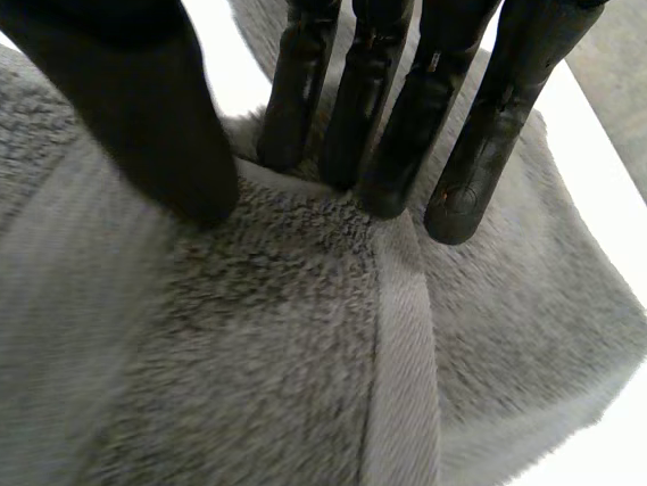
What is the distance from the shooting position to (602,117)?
1.998ft

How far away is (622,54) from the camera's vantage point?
591mm

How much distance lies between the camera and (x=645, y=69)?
572 millimetres

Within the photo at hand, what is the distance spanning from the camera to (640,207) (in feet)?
1.818

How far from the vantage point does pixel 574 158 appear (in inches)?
20.72

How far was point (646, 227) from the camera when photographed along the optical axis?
1.767ft

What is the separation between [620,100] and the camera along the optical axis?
59.3cm

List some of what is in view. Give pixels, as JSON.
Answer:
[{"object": "towel", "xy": [298, 361]}]
